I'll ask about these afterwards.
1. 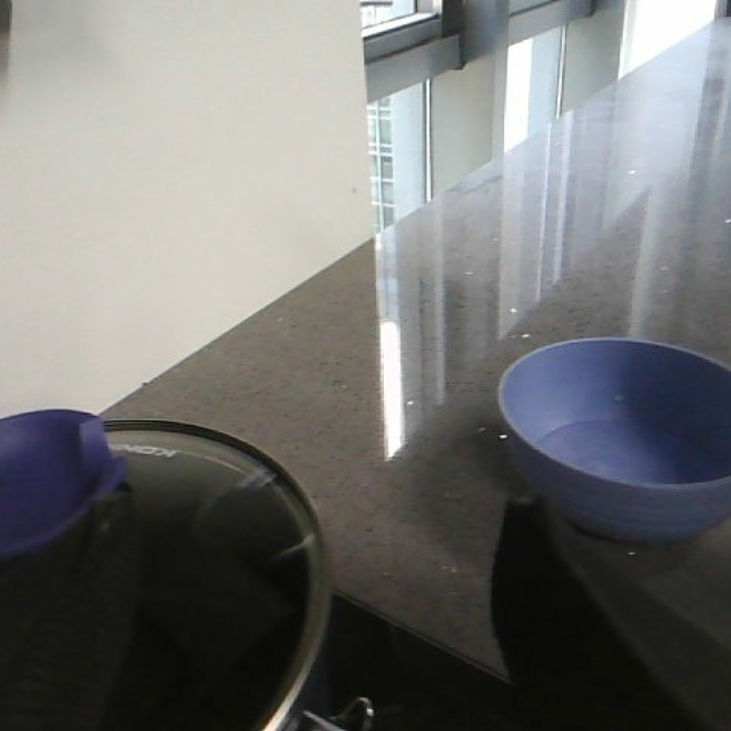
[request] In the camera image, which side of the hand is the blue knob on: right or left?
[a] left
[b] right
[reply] [a] left
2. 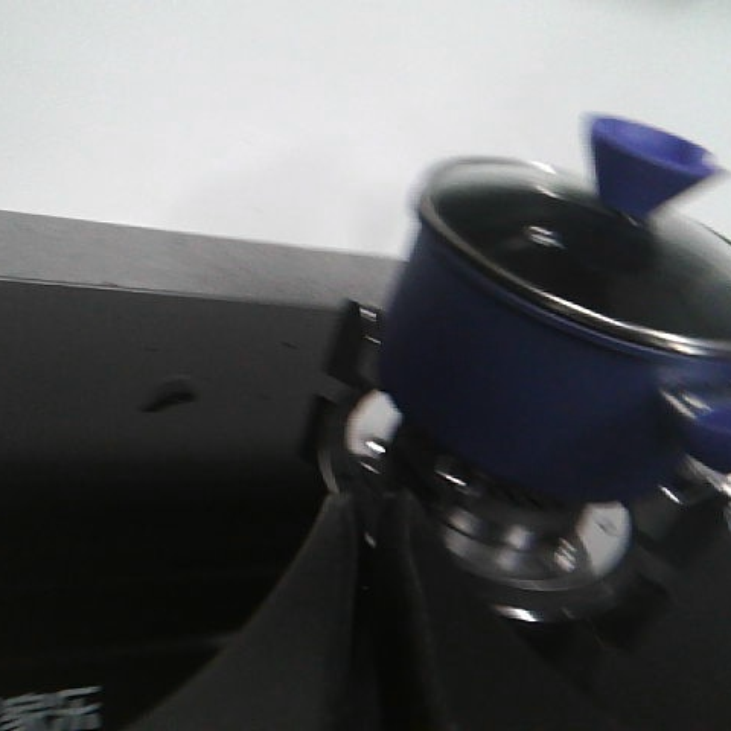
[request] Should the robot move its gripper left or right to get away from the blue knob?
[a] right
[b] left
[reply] [b] left
